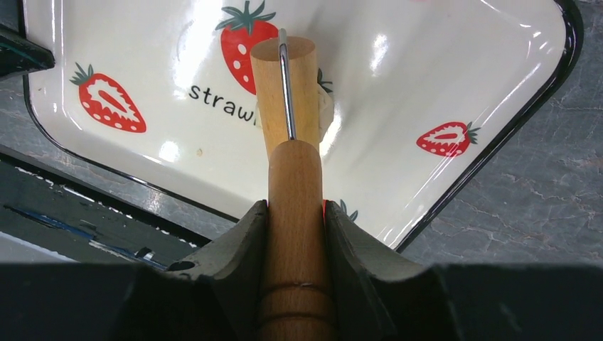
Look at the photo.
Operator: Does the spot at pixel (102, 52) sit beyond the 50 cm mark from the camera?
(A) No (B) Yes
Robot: (A) No
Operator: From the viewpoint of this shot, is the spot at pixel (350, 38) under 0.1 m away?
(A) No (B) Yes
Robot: (A) No
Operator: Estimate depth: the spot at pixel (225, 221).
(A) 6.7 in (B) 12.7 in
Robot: (B) 12.7 in
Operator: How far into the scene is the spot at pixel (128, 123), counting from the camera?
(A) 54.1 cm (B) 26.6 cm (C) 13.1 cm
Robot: (B) 26.6 cm
